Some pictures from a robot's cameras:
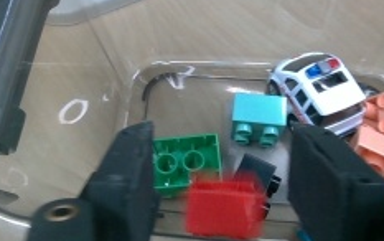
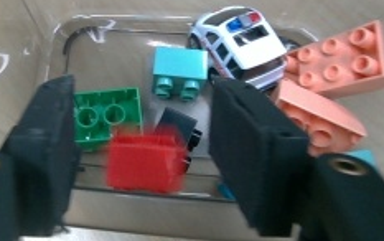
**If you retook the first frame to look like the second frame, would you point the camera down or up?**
Down

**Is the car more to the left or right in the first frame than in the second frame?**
Right

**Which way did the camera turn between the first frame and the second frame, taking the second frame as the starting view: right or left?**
Left

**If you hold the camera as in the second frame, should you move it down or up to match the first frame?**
Up

